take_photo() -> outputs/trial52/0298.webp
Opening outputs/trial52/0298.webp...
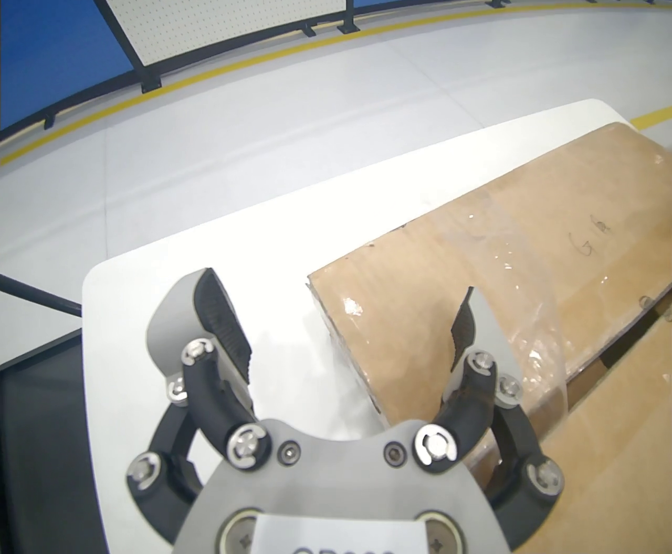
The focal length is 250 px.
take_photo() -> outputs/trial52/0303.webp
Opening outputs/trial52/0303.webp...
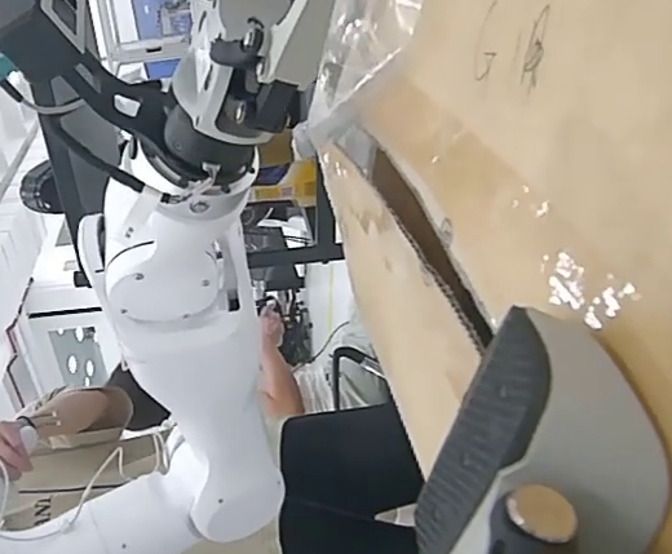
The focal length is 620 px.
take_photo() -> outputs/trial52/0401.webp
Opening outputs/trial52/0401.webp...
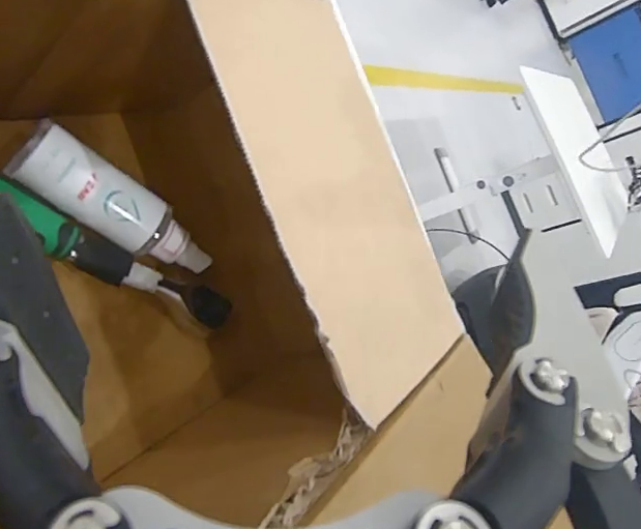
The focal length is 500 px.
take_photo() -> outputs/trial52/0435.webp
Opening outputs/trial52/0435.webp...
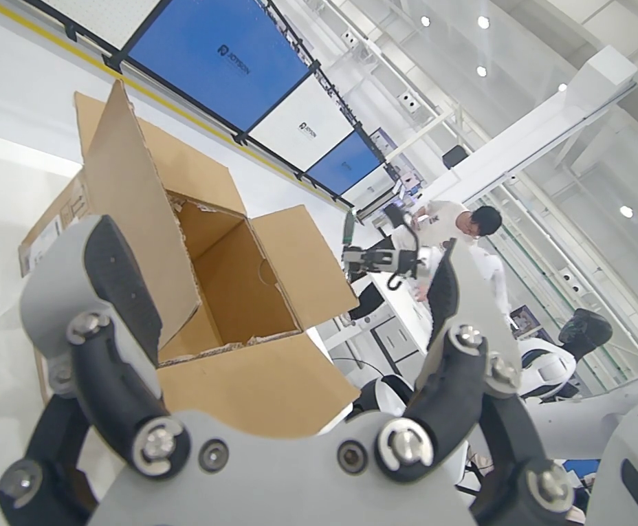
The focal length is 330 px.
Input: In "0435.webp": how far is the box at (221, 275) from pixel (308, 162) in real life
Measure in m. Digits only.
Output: 4.30
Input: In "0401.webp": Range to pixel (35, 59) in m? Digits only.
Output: 0.23
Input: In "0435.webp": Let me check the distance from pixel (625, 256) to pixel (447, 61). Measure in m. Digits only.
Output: 5.78
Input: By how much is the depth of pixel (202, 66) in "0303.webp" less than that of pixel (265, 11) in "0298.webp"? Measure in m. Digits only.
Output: 1.26
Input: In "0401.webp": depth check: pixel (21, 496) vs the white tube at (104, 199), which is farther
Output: white tube at (104, 199)
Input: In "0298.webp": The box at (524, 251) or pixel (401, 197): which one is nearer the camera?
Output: box at (524, 251)
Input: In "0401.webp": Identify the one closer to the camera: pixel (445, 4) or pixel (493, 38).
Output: pixel (445, 4)
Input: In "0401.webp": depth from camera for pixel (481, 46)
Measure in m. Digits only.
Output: 3.76
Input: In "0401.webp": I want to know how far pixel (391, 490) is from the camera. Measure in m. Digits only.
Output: 0.21
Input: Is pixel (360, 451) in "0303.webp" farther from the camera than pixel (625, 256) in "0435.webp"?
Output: no
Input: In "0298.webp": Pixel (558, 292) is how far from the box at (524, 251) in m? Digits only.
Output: 0.03
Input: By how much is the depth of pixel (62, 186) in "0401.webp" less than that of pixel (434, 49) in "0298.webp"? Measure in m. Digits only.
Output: 1.45
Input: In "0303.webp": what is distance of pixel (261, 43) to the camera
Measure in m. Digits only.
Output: 0.28
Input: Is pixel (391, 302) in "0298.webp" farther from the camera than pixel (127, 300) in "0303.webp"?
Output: no
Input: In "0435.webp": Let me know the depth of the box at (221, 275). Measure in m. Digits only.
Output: 0.62
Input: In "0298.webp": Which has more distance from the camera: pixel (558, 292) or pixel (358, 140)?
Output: pixel (358, 140)
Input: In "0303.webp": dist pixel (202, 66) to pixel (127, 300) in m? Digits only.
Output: 0.17
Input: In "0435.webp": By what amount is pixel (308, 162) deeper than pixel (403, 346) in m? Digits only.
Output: 1.30
